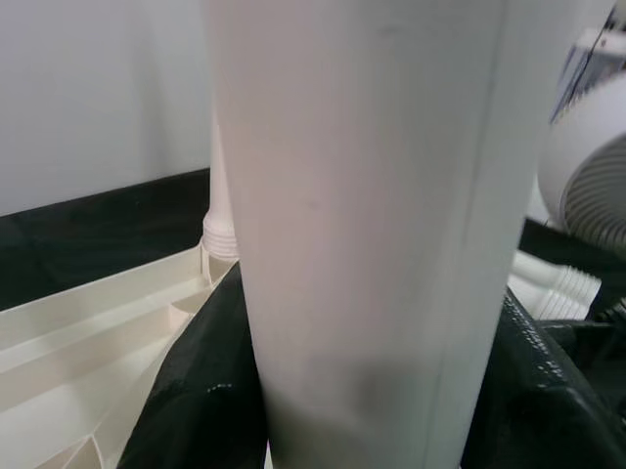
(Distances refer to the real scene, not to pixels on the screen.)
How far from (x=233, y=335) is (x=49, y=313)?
32.1cm

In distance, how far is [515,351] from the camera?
0.199 feet

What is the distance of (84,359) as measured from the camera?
288 millimetres

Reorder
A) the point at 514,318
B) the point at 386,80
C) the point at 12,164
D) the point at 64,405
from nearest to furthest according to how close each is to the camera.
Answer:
1. the point at 386,80
2. the point at 514,318
3. the point at 64,405
4. the point at 12,164

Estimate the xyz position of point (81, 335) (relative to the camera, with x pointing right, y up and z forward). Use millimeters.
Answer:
(-182, -77, 304)

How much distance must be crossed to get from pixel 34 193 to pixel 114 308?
150 millimetres

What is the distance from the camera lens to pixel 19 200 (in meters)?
0.37

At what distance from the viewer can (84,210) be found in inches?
16.37

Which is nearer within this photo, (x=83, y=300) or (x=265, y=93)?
(x=265, y=93)

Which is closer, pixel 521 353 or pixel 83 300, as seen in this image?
pixel 521 353

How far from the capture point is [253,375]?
6.1 cm

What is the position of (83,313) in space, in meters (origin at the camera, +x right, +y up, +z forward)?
(-0.192, -0.063, 0.324)

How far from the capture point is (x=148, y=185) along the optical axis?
45.8 centimetres

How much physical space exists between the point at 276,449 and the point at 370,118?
0.183 feet

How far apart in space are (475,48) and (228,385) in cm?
5.3

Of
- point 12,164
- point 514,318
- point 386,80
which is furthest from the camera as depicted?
point 12,164

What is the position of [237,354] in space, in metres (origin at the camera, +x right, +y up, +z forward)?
(-0.012, -0.018, 0.060)

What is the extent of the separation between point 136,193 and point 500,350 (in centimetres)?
45.9

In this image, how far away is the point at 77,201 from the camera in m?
0.41

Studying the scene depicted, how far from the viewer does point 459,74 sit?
0.139ft

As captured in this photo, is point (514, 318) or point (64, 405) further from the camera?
point (64, 405)

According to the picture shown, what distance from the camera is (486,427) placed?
60 mm

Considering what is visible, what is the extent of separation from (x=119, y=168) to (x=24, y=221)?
10.2 cm
